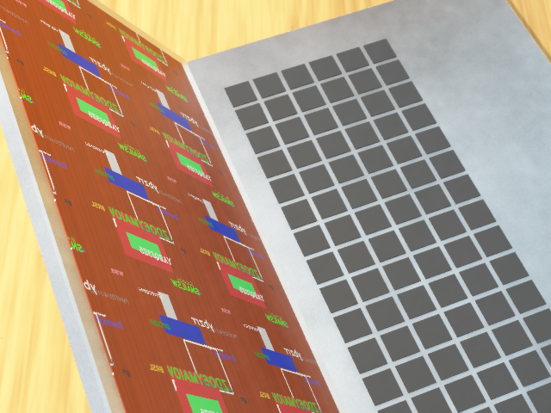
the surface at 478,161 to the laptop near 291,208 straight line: 11.7 centimeters
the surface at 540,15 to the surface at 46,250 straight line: 42.8 centimeters
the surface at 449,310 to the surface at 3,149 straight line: 28.7 centimeters
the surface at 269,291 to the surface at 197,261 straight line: 6.5 centimeters
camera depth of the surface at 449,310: 55.2 centimeters
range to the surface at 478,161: 60.7 centimeters
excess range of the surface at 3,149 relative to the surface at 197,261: 14.7 centimeters
